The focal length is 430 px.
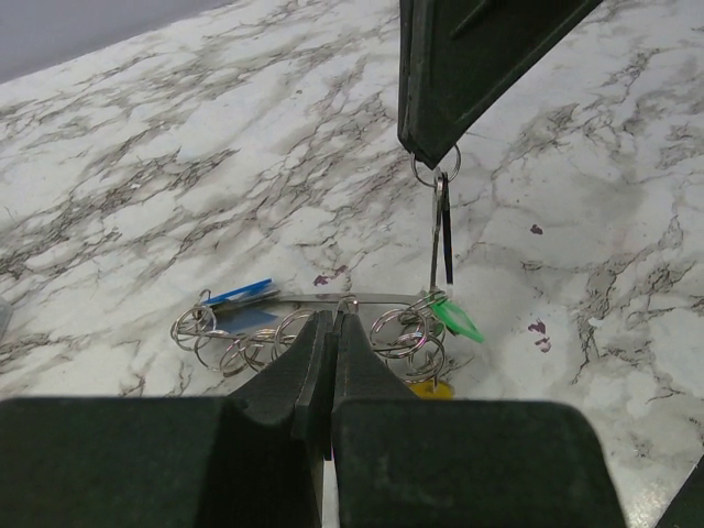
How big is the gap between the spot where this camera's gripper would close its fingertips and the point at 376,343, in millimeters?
101

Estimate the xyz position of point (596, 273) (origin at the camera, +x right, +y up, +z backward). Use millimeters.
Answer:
(152, -2, -270)

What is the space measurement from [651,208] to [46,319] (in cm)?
41.9

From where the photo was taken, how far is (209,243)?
1.025 feet

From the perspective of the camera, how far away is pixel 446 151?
13.9 centimetres

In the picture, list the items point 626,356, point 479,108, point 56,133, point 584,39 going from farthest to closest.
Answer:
1. point 584,39
2. point 56,133
3. point 626,356
4. point 479,108

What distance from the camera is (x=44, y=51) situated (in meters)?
0.524

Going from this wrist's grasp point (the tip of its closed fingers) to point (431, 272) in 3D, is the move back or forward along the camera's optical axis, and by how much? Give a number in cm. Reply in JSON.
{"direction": "forward", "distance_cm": 11.4}

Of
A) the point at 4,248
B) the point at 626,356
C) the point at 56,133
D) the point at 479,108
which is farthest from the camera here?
the point at 56,133

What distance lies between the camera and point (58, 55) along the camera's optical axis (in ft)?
1.751

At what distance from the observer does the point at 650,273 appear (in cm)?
26.7

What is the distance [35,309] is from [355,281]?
0.216 m

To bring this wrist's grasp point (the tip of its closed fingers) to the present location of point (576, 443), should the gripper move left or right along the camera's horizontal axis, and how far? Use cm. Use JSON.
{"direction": "right", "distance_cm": 2.4}

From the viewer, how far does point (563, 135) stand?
359mm

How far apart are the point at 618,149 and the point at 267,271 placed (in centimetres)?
29.3

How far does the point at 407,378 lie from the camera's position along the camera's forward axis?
233mm

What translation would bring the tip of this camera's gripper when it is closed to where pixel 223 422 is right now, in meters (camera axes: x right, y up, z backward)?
(-0.004, 0.006, 0.113)

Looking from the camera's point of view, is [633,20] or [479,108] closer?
[479,108]

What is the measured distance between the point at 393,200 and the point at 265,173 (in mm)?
111

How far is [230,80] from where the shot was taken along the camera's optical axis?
462 millimetres

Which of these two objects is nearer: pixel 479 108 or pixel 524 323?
pixel 479 108

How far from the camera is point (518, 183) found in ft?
1.074

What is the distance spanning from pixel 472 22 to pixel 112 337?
26.0cm

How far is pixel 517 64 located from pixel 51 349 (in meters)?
0.297

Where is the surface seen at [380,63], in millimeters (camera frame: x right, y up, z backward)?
(26, 222, -461)

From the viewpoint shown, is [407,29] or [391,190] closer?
[407,29]

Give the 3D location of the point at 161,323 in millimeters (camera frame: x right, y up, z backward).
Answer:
(-123, -34, -272)
